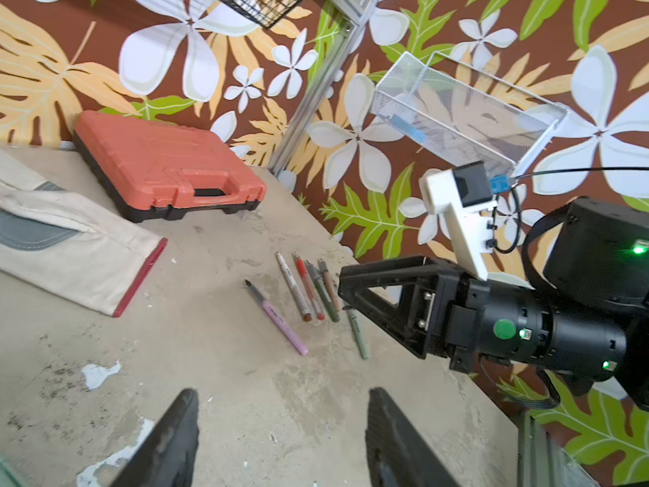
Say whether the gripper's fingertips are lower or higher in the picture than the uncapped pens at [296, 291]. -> Lower.
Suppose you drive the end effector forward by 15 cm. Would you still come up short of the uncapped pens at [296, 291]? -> Yep.
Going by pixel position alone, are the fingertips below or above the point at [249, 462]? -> Above.
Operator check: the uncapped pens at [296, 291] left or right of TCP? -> right
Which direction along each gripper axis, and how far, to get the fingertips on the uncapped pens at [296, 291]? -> Right: 2.0 cm, down: 22.6 cm and forward: 34.1 cm.
